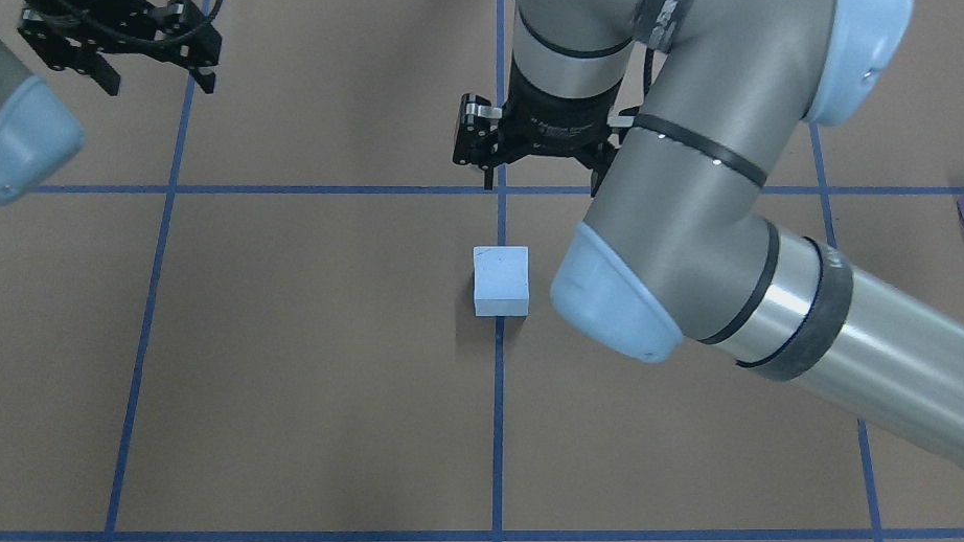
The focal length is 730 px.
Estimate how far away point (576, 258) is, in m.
0.38
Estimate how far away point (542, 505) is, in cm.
76.7
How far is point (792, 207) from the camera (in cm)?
89.7
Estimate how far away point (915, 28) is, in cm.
98.9
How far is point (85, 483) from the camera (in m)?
0.77
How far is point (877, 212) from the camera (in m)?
0.89
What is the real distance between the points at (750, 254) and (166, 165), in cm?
77.8
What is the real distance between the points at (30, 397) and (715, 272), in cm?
77.6
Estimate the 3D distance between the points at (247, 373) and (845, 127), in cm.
79.0
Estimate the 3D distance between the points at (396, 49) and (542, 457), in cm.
56.2
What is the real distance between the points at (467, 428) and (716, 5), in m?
0.56
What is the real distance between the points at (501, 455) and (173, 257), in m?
0.45
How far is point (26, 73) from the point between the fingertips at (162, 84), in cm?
23.5
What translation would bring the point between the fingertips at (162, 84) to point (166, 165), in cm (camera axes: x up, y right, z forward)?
-4.2, -10.1, 21.9
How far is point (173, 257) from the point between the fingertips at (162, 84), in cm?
24.9
